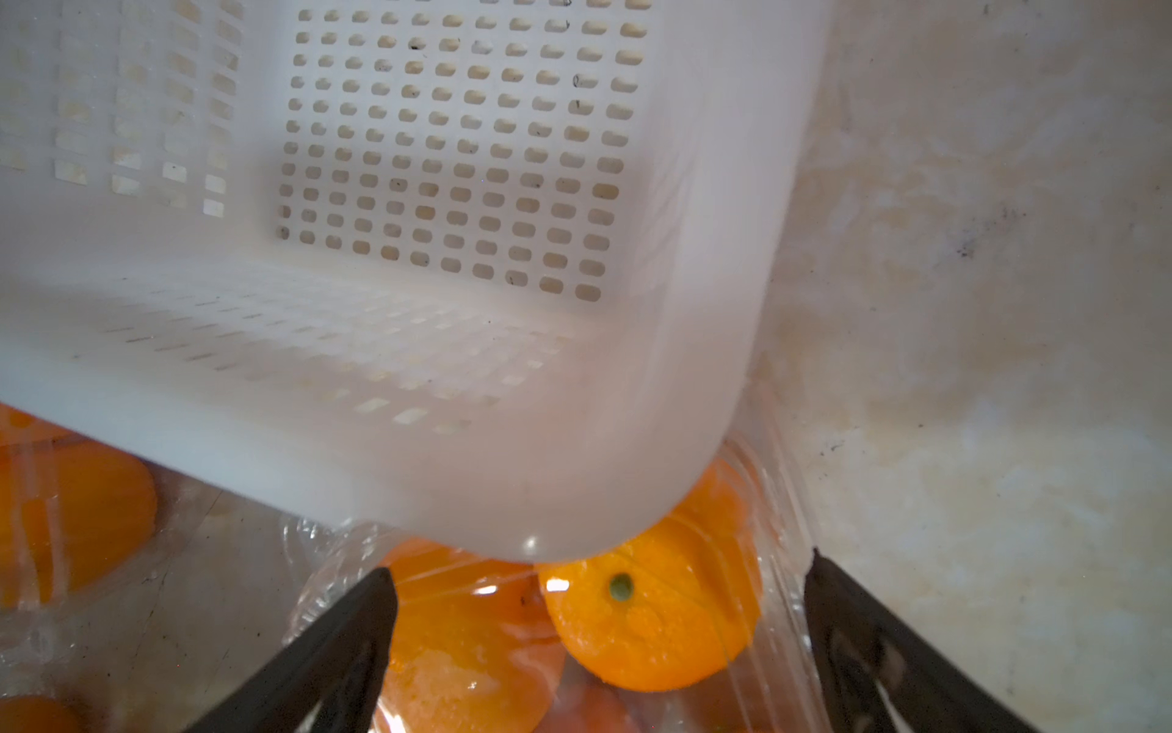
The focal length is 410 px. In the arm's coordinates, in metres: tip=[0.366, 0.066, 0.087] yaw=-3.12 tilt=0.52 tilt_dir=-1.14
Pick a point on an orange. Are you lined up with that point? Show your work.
Orange: at (653, 609)
Spot straight below the gripper: (610, 546)
Error right in the image ~ 0.012 m
Error up in the image ~ -0.016 m
Image right, in the arm's axes = (cos(yaw), sin(yaw)) = (cos(-3.12), sin(-3.12)) = (-1.000, -0.022)
Image up, in the arm's axes = (-sin(yaw), cos(yaw)) = (0.022, -1.000)
Move = error right * image right + error up * image up = 0.012 * (-1.000, -0.022) + (-0.016) * (0.022, -1.000) = (-0.012, 0.016) m
New position = tip + move = (0.366, 0.066) + (-0.012, 0.016) = (0.354, 0.082) m
Distance to move = sqrt((-0.012)**2 + 0.016**2) = 0.02000 m
Lined up (within 0.02 m)? 0.02000 >= 0.02, so no
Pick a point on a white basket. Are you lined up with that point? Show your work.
White basket: at (388, 245)
Spot straight below the gripper: (610, 546)
Error right in the image ~ -0.120 m
Error up in the image ~ 0.103 m
Image right, in the arm's axes = (cos(yaw), sin(yaw)) = (cos(-3.12), sin(-3.12)) = (-1.000, -0.022)
Image up, in the arm's axes = (-sin(yaw), cos(yaw)) = (0.022, -1.000)
Move = error right * image right + error up * image up = -0.120 * (-1.000, -0.022) + 0.103 * (0.022, -1.000) = (0.122, -0.100) m
New position = tip + move = (0.366, 0.066) + (0.122, -0.100) = (0.488, -0.034) m
Distance to move = sqrt(0.122**2 + (-0.100)**2) = 0.158 m
Lined up (within 0.02 m)? 0.158 >= 0.02, so no
